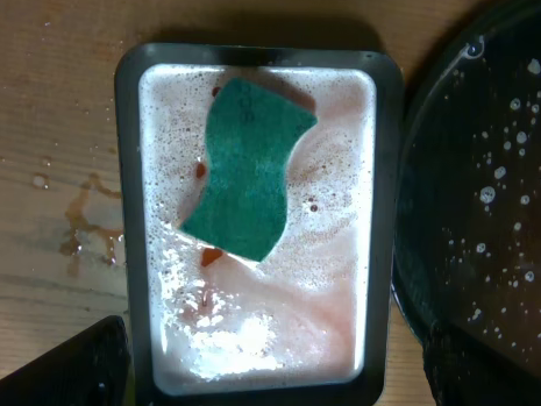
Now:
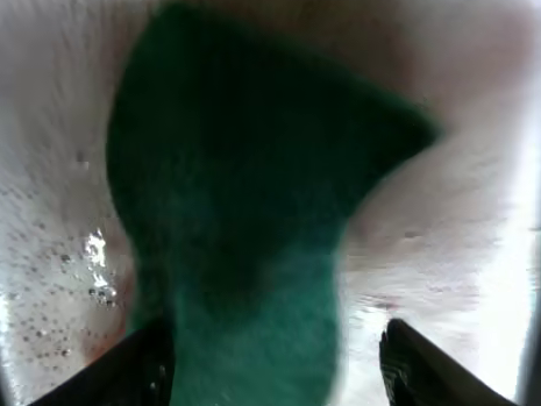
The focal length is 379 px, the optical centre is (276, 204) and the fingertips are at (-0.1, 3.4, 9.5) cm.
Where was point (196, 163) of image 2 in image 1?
[237, 127]
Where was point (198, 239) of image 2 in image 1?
[235, 154]
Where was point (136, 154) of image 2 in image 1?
[216, 125]
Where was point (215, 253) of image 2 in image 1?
[241, 159]
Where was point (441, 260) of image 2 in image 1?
[336, 180]
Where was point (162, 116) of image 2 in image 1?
[226, 112]
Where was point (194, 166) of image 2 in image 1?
[237, 128]
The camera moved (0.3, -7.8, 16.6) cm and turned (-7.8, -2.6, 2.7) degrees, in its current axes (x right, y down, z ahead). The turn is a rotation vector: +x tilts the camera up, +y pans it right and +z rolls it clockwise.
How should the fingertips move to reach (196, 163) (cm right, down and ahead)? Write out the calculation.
Match in image 1: (237, 127)
Lens distortion: small
With the camera's turn undone = (237, 127) rotated by (7.8, 2.6, -2.7) degrees = (248, 73)
Disparity in y = 73 - 163 = -90 px
Pixels from centre = 73 - 204 = -131 px
Depth = (focal length * move down - pixels from centre * move ahead) / disparity = (379 * (-7.8) - (-131) * 16.6) / (-90) = (-2956.2 - (-2174.6)) / (-90) = -781.6 / (-90) = 8.7 cm
Right of the camera = (x - centre x) * depth / focal length = (196 - 276) * 8.7 / 379 = -1.8 cm
Down from the camera = (y - centre y) * depth / focal length = (163 - 204) * 8.7 / 379 = -0.9 cm
Offset = (right, down, depth) - fingertips = (-1.8, -0.9, 8.7) - (-0.1, 3.4, 9.5) = (-1.7, -4.3, -0.8) cm
Between the fingers? no
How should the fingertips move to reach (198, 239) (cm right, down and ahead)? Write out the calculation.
Match in image 1: (235, 154)
Lens distortion: small
With the camera's turn undone = (235, 154) rotated by (7.8, 2.6, -2.7) degrees = (248, 102)
Disparity in y = 102 - 239 = -137 px
Pixels from centre = 102 - 204 = -102 px
Depth = (focal length * move down - pixels from centre * move ahead) / disparity = (379 * (-7.8) - (-102) * 16.6) / (-137) = (-2956.2 - (-1693.2)) / (-137) = -1263 / (-137) = 9.2 cm
Right of the camera = (x - centre x) * depth / focal length = (198 - 276) * 9.2 / 379 = -1.9 cm
Down from the camera = (y - centre y) * depth / focal length = (239 - 204) * 9.2 / 379 = 0.8 cm
Offset = (right, down, depth) - fingertips = (-1.9, 0.8, 9.2) - (-0.1, 3.4, 9.5) = (-1.8, -2.6, -0.3) cm
Between the fingers? no
